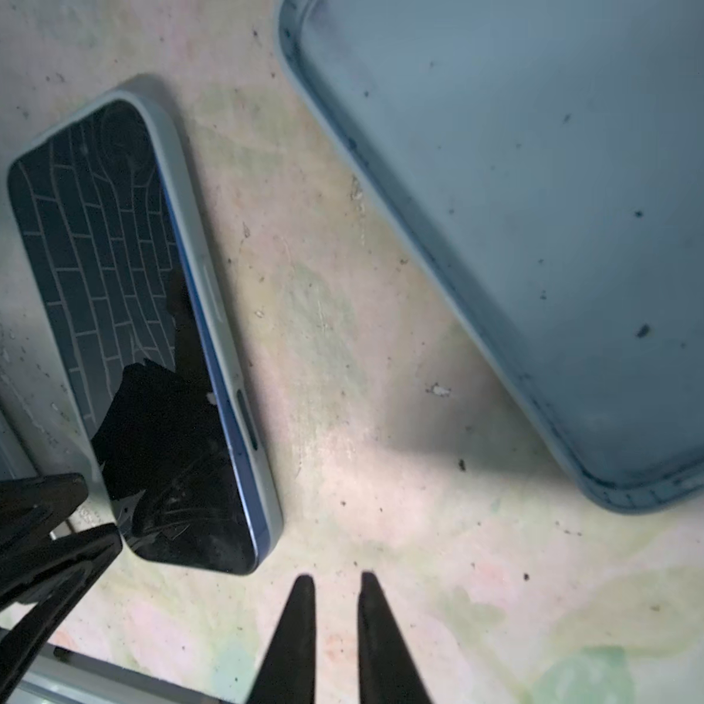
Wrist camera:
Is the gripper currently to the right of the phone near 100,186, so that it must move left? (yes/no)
yes
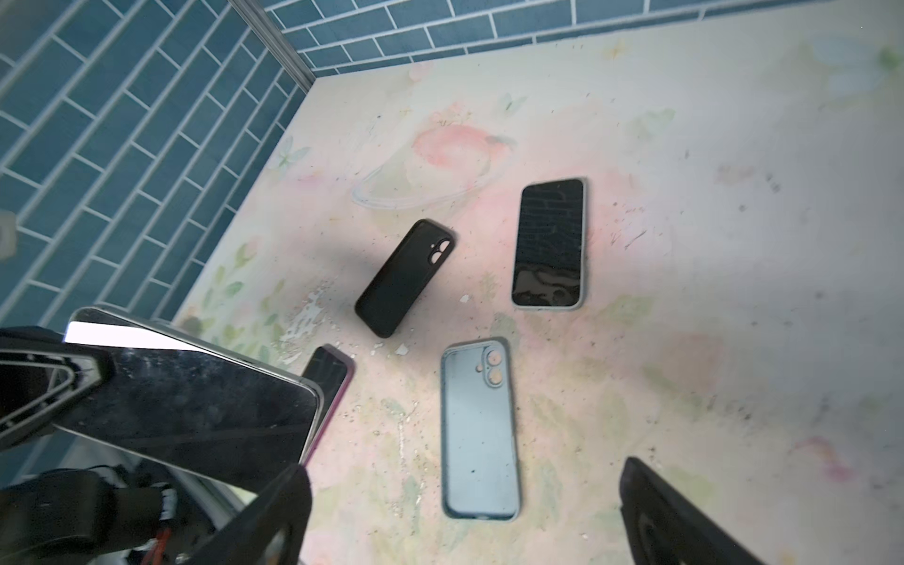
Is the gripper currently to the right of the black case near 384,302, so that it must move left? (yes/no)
yes
